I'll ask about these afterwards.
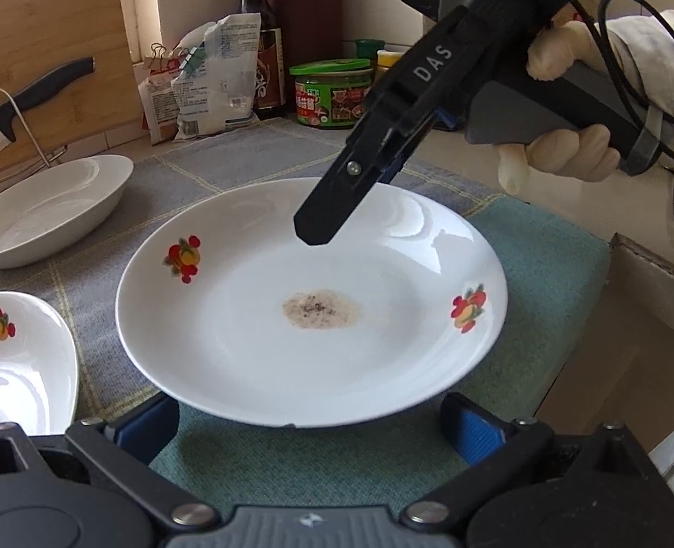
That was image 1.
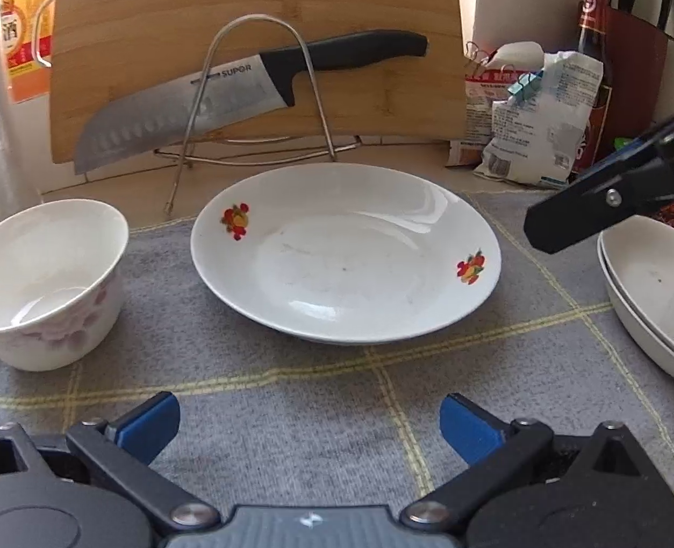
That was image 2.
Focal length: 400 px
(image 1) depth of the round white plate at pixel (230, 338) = 18.0 cm
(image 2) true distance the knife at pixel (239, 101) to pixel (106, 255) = 15.5 cm
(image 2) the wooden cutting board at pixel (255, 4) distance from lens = 26.2 cm
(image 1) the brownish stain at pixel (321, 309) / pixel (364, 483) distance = 9.1 cm
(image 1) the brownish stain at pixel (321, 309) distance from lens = 19.6 cm
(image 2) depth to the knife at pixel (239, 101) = 27.7 cm
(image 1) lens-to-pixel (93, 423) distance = 8.7 cm
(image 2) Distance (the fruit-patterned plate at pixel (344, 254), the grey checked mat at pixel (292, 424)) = 12.3 cm
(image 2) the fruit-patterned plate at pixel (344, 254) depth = 25.6 cm
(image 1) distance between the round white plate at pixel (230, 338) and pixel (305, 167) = 22.5 cm
